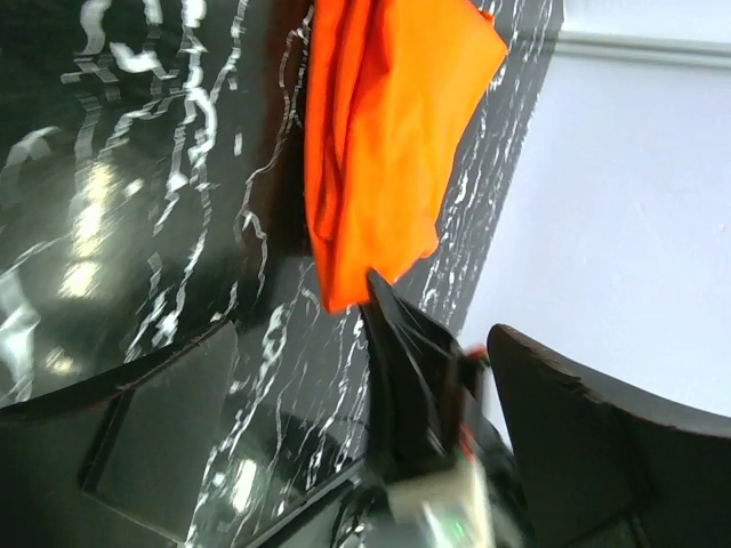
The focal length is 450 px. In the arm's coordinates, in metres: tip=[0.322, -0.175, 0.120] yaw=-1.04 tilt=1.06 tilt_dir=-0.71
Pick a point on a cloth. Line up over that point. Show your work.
Cloth: pixel (402, 69)
Going straight down, the gripper lands at: (147, 249)
Error right in the image ≈ 0.152 m
Error up in the image ≈ 0.061 m
Image right, in the arm's axes = (cos(yaw), sin(yaw)) = (cos(-1.04), sin(-1.04)) = (0.506, -0.862)
Image up, in the arm's axes = (-sin(yaw), cos(yaw)) = (0.862, 0.506)
Move = error right × image right + error up × image up = 0.152 × (0.506, -0.862) + 0.061 × (0.862, 0.506) = (0.129, -0.100) m
New position = tip + move = (0.322, -0.175) + (0.129, -0.100) = (0.451, -0.275) m
Distance to move = √(0.129² + (-0.100)²) = 0.163 m
Lined up already (within 0.02 m)? 0.163 ≥ 0.02, so no
